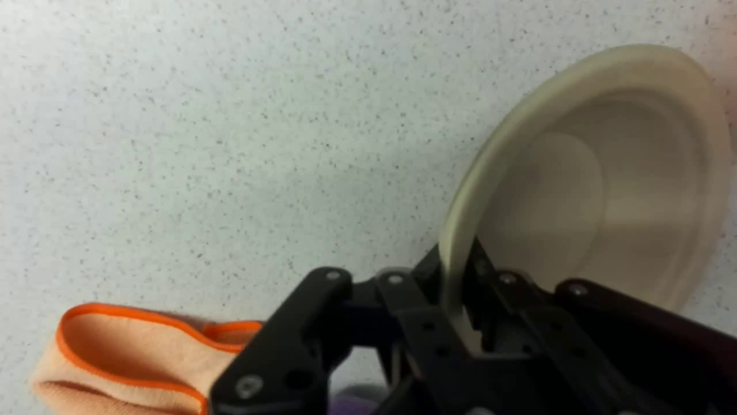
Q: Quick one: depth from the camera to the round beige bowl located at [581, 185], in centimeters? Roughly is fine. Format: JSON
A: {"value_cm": 19}
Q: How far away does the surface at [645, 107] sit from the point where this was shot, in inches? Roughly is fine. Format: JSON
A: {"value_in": 6}
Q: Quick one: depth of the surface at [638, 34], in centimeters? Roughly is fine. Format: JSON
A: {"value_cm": 19}
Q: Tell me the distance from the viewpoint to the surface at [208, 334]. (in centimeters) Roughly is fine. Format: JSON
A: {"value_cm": 24}
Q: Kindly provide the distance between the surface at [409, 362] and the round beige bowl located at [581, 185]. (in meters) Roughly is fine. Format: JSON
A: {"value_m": 0.14}
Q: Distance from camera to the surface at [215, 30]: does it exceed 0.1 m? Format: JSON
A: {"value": true}
